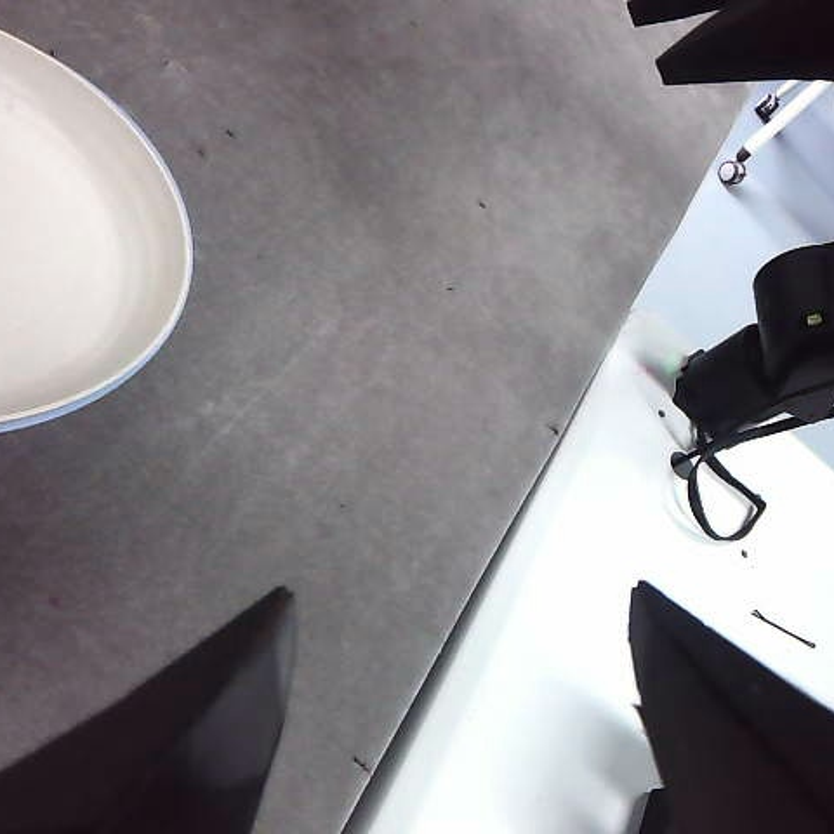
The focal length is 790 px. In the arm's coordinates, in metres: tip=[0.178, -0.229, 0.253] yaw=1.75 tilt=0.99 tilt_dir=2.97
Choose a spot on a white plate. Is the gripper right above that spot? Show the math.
White plate: at (18, 228)
Where the gripper would land: (188, 781)
Gap right in the picture ≈ -0.113 m
Gap up in the picture ≈ 0.208 m
Picture right, in the arm's axes = (cos(yaw), sin(yaw)) = (cos(1.75), sin(1.75)) = (-0.178, 0.984)
Picture up, in the arm's axes = (-sin(yaw), cos(yaw)) = (-0.984, -0.178)
Move = gap right * picture right + gap up * picture up = -0.113 * (-0.178, 0.984) + 0.208 * (-0.984, -0.178) = (-0.185, -0.148) m
New position = tip + move = (0.178, -0.229) + (-0.185, -0.148) = (-0.007, -0.377) m
Distance to move = sqrt((-0.185)^2 + (-0.148)^2) = 0.237 m
Lined up (within 0.02 m)? 0.237 >= 0.02, so no
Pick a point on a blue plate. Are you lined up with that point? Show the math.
Blue plate: at (141, 357)
Where the gripper would land: (188, 781)
Gap right in the picture ≈ -0.053 m
Gap up in the picture ≈ 0.140 m
Picture right, in the arm's axes = (cos(yaw), sin(yaw)) = (cos(1.75), sin(1.75)) = (-0.178, 0.984)
Picture up, in the arm's axes = (-sin(yaw), cos(yaw)) = (-0.984, -0.178)
Move = gap right * picture right + gap up * picture up = -0.053 * (-0.178, 0.984) + 0.140 * (-0.984, -0.178) = (-0.128, -0.077) m
New position = tip + move = (0.178, -0.229) + (-0.128, -0.077) = (0.050, -0.306) m
Distance to move = sqrt((-0.128)^2 + (-0.077)^2) = 0.149 m
Lined up (within 0.02 m)? 0.149 >= 0.02, so no
